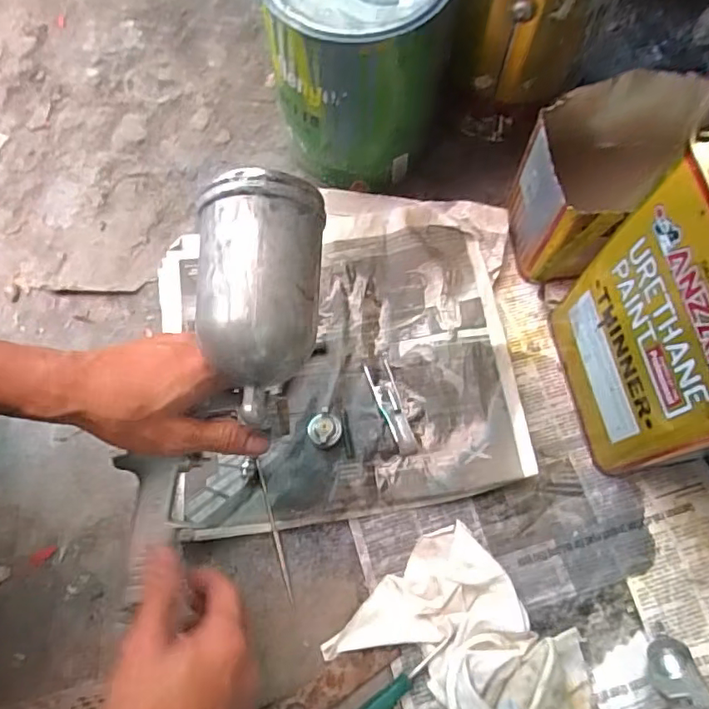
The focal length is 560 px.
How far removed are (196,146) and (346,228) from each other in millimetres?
205

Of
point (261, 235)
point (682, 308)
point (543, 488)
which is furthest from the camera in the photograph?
point (543, 488)

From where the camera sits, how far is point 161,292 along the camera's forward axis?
0.567m

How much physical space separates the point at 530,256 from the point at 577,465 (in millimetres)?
205

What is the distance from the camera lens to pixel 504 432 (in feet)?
1.653

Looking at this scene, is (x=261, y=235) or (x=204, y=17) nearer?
(x=261, y=235)

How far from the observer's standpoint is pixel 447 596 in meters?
0.449

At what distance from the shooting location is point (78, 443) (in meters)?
0.523

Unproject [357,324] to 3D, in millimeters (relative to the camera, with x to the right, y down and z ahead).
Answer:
(3, -30, 555)

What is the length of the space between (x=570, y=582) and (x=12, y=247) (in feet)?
2.074

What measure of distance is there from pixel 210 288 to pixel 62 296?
32.7 centimetres

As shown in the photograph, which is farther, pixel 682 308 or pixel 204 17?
pixel 204 17

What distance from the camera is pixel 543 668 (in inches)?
16.80

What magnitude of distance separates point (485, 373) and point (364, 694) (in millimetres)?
293

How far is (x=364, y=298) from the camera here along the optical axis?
56.4 centimetres

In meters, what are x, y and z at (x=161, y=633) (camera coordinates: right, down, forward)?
(-0.115, 0.166, 0.332)

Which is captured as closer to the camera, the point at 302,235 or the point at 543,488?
the point at 302,235

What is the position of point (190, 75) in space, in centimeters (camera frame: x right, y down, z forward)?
(-19.1, -32.6, 65.0)

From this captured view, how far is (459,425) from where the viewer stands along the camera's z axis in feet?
1.688

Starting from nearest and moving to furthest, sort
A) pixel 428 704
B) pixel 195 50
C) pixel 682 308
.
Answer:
pixel 682 308, pixel 428 704, pixel 195 50

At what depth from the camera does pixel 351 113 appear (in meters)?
0.504

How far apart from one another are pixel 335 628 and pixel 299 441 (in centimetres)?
16.0

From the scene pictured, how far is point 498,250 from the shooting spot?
0.561m
